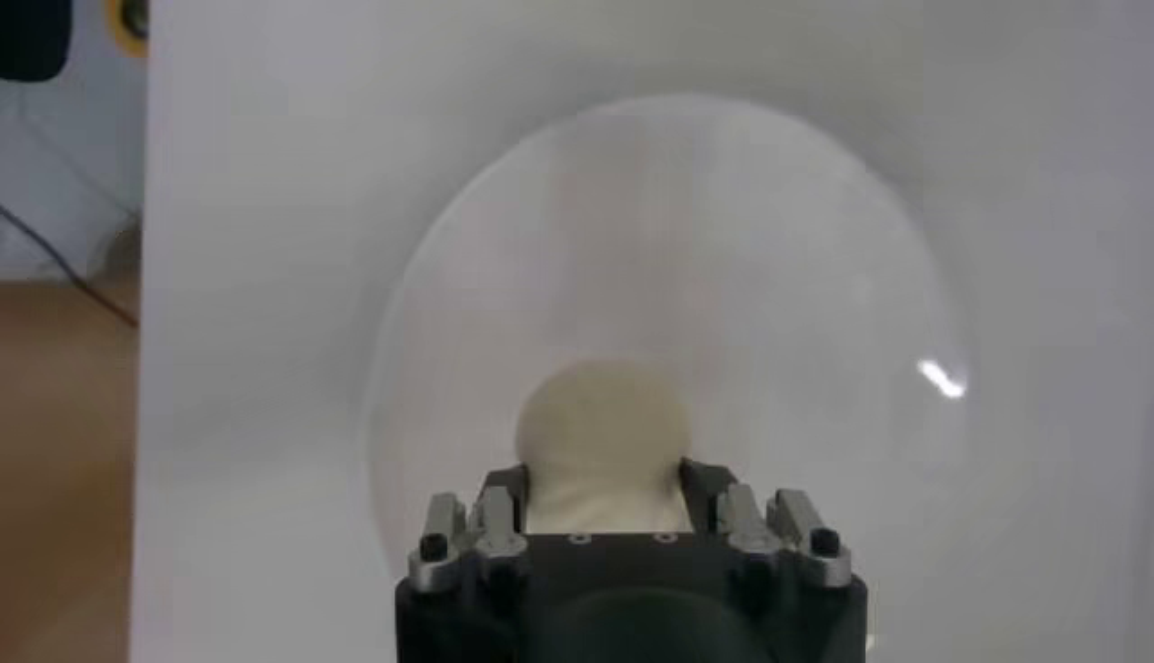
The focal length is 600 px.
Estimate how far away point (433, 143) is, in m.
0.27
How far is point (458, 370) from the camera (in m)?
0.27
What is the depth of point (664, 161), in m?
0.28
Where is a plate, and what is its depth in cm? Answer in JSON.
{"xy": [814, 271], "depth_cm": 31.5}
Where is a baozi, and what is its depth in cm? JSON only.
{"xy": [601, 418], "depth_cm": 24.2}
